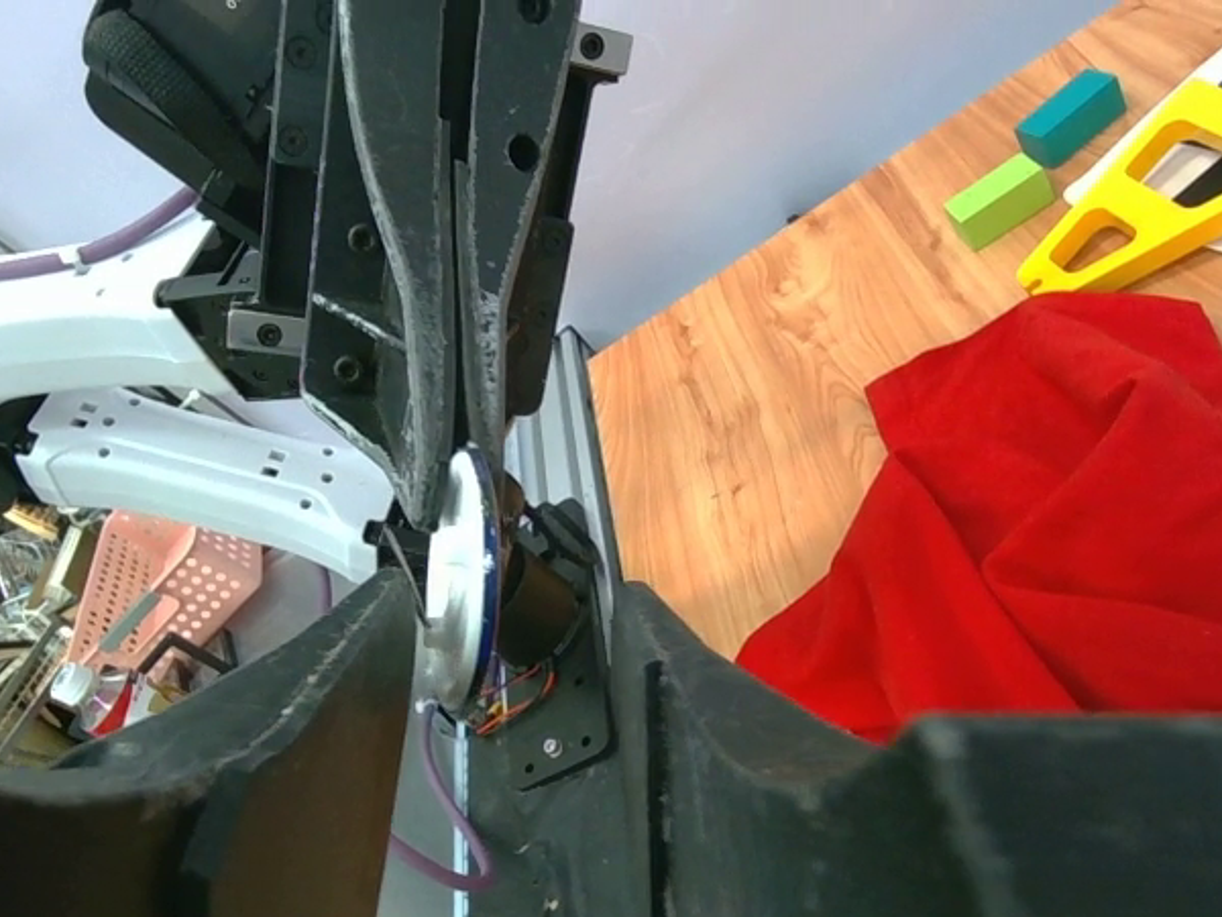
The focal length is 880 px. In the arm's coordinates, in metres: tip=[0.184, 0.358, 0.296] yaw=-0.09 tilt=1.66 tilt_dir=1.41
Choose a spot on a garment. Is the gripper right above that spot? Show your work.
Garment: pixel (1084, 569)
Going straight down, the gripper lands at: (510, 589)
Gap right in the picture: about 0.086 m
Gap up in the picture: about 0.120 m
Picture right, in the arm's axes = (cos(yaw), sin(yaw)) = (cos(-0.09), sin(-0.09)) = (0.996, -0.090)
Picture up, in the arm's axes = (-sin(yaw), cos(yaw)) = (0.090, 0.996)
Move = gap right * picture right + gap up * picture up = 0.086 * (0.996, -0.090) + 0.120 * (0.090, 0.996) = (0.096, 0.112) m
Target = tip + move = (0.184, 0.358) + (0.096, 0.112) = (0.280, 0.470) m
Length of the move = sqrt(0.096^2 + 0.112^2) = 0.148 m
Lined up (within 0.02 m)? 0.148 >= 0.02, so no
